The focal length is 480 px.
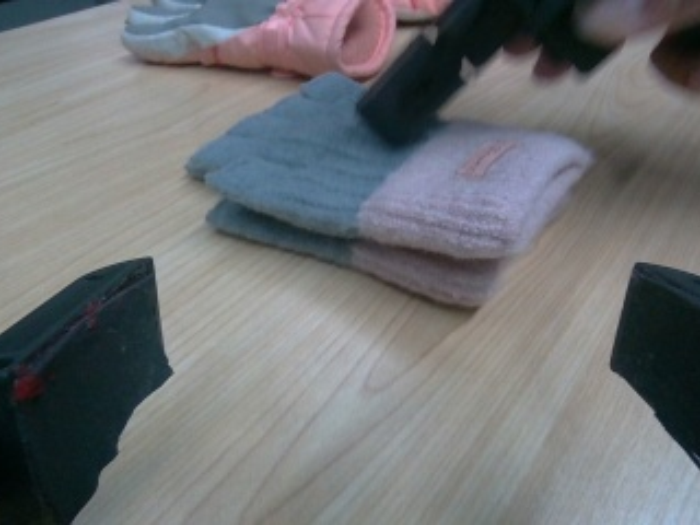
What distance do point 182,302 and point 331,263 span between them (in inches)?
2.20

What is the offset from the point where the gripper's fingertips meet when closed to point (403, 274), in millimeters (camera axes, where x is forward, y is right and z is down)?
(52, 10, -3)

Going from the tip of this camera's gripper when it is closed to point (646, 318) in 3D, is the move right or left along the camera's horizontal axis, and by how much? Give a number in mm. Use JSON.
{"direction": "right", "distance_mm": 45}

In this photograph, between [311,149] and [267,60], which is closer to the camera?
[311,149]

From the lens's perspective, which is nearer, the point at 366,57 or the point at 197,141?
the point at 197,141

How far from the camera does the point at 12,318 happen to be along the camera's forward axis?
0.541 ft

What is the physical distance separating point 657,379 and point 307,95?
0.199m

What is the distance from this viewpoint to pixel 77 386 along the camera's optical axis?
67mm

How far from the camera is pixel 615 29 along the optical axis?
0.516 ft

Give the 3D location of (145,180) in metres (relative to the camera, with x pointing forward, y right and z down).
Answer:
(0.228, -0.099, -0.040)

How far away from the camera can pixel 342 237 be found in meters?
0.177

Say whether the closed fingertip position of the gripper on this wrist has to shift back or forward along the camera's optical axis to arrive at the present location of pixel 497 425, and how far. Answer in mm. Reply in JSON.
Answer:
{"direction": "forward", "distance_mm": 18}

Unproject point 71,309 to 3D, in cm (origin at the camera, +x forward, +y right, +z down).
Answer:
(6.9, -4.1, 0.7)

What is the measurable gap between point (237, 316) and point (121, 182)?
112 millimetres

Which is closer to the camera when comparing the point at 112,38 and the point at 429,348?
the point at 429,348

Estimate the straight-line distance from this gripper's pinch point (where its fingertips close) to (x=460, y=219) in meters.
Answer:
0.044

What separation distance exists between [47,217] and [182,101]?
0.121m

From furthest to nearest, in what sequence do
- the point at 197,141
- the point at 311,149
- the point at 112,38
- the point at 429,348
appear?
the point at 112,38 → the point at 197,141 → the point at 311,149 → the point at 429,348

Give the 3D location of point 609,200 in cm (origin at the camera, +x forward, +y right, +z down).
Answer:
(20.7, 11.2, -2.7)

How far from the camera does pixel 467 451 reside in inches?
4.97

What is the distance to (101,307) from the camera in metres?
0.073

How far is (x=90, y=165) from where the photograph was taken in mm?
241

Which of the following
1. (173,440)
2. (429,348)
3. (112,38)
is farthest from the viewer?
(112,38)

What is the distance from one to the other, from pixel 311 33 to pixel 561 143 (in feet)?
0.569

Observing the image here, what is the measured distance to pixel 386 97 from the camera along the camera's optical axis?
0.182m

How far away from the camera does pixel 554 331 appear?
0.155 m

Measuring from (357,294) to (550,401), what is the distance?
70 mm
